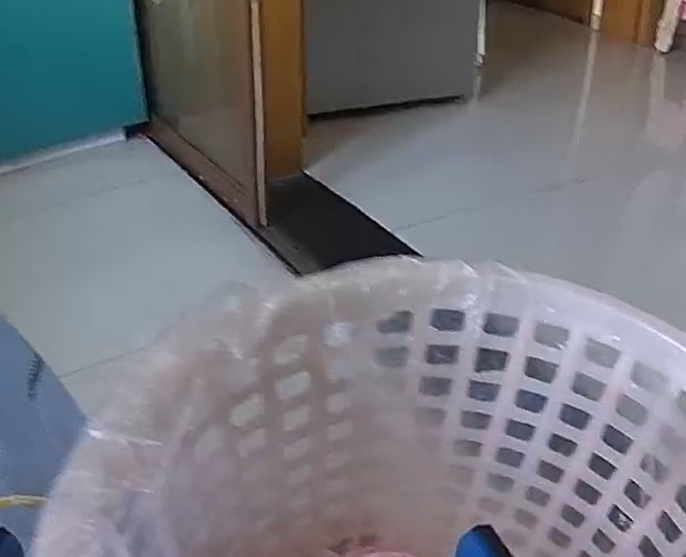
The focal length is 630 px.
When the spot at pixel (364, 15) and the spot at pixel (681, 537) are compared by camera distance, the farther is the spot at pixel (364, 15).
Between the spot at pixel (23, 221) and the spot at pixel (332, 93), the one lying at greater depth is the spot at pixel (332, 93).
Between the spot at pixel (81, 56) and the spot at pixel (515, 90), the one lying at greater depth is the spot at pixel (515, 90).
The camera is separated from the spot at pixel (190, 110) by 4.5 ft.
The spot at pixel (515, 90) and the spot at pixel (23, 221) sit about 5.8 ft from each other.
